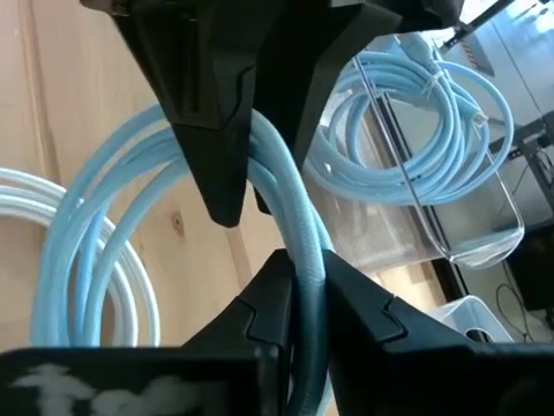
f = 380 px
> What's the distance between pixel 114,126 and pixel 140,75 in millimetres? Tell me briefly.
Estimated: 53 millimeters.
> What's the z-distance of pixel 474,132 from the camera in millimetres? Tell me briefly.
About 339 millimeters from the camera.
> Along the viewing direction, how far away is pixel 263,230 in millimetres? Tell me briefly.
Maybe 295 millimeters.
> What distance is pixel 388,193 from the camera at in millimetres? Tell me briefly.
303 millimeters.
